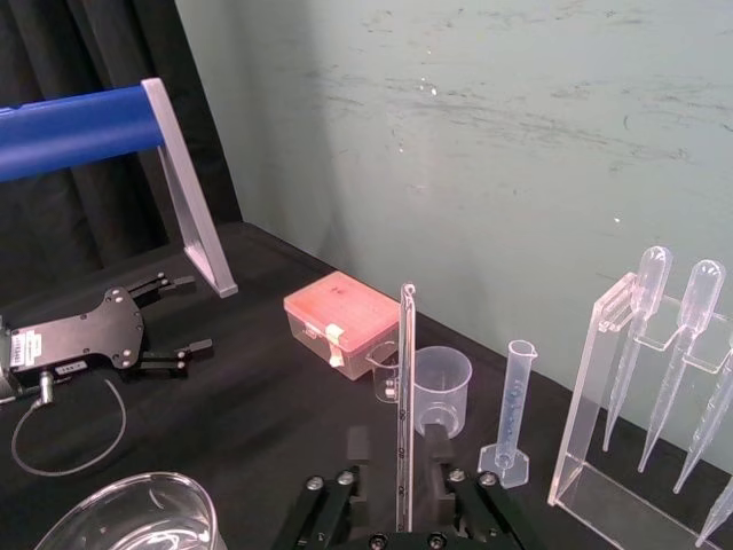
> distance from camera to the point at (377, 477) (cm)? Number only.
37.6
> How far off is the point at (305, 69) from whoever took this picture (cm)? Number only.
95.3
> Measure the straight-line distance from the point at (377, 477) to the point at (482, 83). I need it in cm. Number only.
55.7
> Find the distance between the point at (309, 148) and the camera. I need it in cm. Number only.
106.9
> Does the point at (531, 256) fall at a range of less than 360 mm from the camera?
no
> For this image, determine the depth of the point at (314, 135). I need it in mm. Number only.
1035
